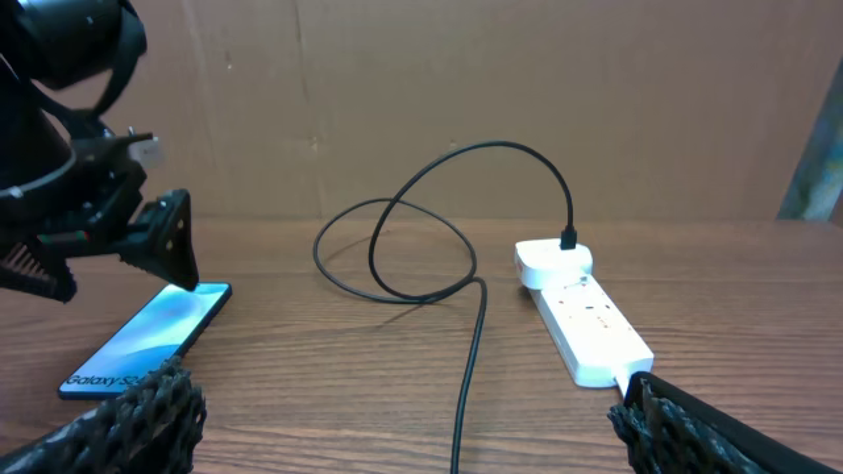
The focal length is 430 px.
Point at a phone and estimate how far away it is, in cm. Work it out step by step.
Location: (160, 333)
Endpoints: (91, 399), (213, 283)
Size in the image = √((213 - 91)² + (399 - 283)²) = 168 px
Real size ≈ 15.4 cm
Depth = focal length × real size / size in the image = 430 × 15.4 / 168 = 39.4 cm
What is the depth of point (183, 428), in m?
0.087
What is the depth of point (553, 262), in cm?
41.0
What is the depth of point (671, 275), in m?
0.474
